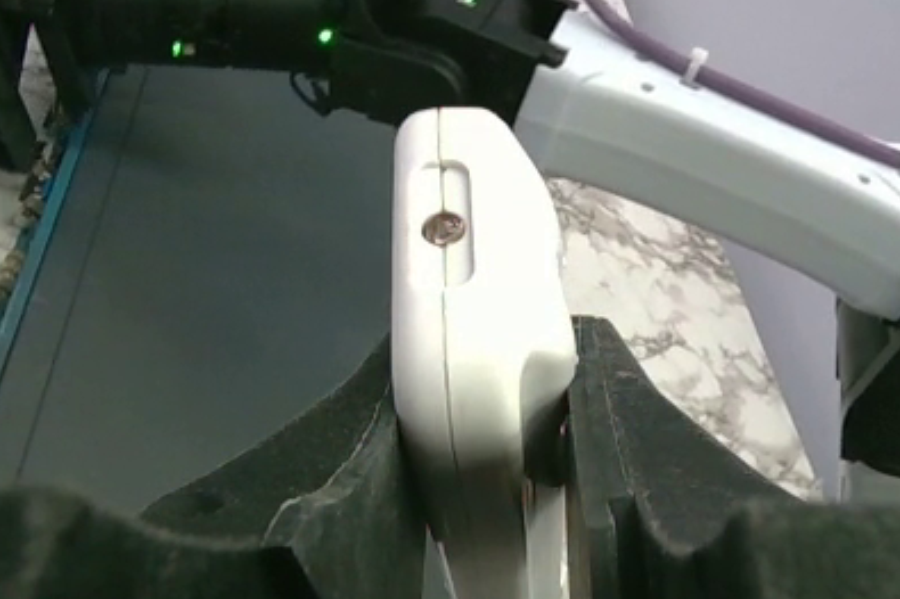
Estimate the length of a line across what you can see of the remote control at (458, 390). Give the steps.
Actual span: about 2.0 cm
Edge pixels: (393, 390), (566, 390)
Span in pixels = 566 - 393 = 173 px
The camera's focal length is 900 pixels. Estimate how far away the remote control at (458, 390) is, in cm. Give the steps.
Distance = focal length * actual span / span in pixels = 900 * 2.0 / 173 = 10.4 cm
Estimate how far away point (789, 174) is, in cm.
34.4
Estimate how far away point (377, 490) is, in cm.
8.7
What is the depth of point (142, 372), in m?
0.366
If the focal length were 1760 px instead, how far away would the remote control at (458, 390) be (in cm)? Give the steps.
Distance = focal length * actual span / span in pixels = 1760 * 2.0 / 173 = 20.3 cm
